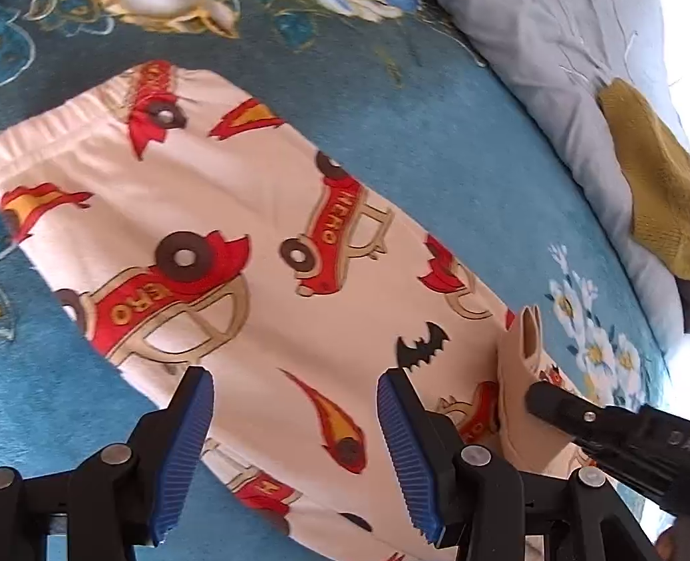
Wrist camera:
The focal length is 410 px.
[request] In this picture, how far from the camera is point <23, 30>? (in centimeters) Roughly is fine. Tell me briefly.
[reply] Around 17 cm.
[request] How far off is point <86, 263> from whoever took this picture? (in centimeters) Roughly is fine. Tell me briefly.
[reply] 14 cm from the camera.
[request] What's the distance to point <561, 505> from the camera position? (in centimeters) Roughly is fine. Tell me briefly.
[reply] Looks like 7 cm.
